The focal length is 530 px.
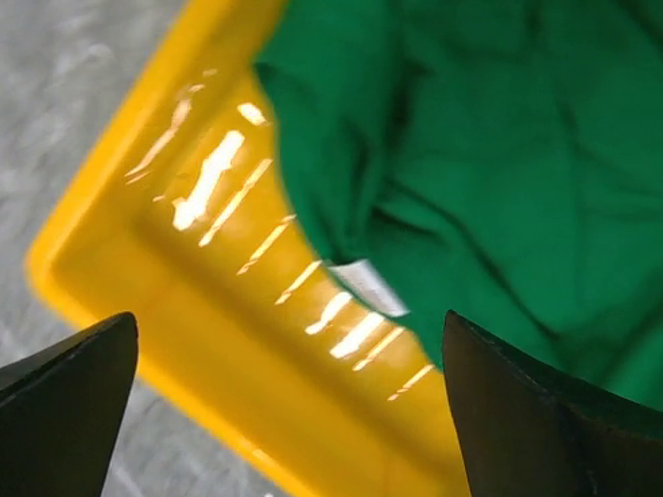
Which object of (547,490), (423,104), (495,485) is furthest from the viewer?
(423,104)

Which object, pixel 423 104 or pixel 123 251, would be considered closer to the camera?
pixel 423 104

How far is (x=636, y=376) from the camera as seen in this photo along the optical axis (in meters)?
0.232

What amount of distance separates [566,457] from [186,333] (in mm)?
191

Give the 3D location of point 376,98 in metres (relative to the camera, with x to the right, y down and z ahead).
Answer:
(0.016, -0.054, 0.194)

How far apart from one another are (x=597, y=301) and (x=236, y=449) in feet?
0.562

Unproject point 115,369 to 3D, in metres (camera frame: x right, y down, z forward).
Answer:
(-0.055, 0.031, 0.131)

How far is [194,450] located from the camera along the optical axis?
31.1cm

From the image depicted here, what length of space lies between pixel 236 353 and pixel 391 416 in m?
0.090

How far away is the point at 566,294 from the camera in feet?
0.776

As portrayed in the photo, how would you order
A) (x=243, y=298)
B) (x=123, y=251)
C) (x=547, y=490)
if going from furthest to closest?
1. (x=243, y=298)
2. (x=123, y=251)
3. (x=547, y=490)

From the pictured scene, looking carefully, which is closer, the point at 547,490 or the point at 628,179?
the point at 547,490

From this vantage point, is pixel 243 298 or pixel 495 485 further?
pixel 243 298

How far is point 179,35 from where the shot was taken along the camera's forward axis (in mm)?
173

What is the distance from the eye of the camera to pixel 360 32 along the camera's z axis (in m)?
0.182

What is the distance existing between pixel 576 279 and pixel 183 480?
0.252 meters

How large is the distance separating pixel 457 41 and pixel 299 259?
119mm

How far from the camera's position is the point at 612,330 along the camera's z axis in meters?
0.238

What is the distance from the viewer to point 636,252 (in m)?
0.227

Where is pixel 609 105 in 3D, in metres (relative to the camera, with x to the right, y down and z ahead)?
(0.104, -0.053, 0.204)

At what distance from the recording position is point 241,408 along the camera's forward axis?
0.234 m

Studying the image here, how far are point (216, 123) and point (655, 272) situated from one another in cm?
20.2

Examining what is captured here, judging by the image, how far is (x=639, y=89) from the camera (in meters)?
0.201
